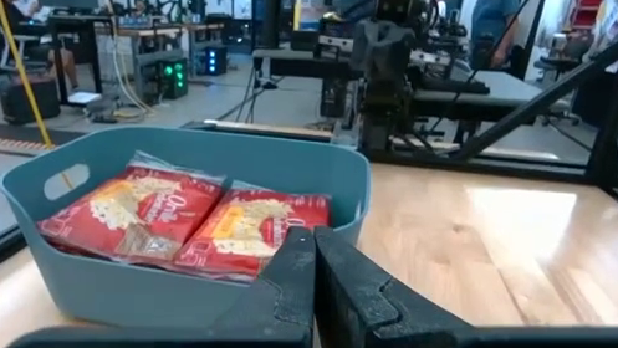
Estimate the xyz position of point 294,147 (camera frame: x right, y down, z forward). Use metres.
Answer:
(-0.016, -0.027, 0.404)

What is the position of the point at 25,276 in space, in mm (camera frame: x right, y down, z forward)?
(-265, 96, 352)

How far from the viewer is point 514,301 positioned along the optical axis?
38.3cm

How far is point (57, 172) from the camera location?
1.089 ft

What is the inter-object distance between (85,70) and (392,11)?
5.073 meters

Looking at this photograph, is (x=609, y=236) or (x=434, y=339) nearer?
(x=434, y=339)

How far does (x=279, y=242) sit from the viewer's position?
0.977 ft

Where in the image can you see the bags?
(187, 214)

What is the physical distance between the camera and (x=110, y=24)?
4364 mm

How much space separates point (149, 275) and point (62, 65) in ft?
15.891

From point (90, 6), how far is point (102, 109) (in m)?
1.186

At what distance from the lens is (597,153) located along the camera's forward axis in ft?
2.222

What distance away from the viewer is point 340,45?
55.3 cm

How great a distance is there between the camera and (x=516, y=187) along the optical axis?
2.170ft

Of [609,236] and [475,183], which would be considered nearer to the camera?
[609,236]

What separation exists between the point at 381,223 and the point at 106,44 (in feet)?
15.972

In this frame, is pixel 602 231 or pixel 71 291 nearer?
pixel 71 291

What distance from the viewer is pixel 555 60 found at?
4.731 meters

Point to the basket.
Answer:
(100, 283)
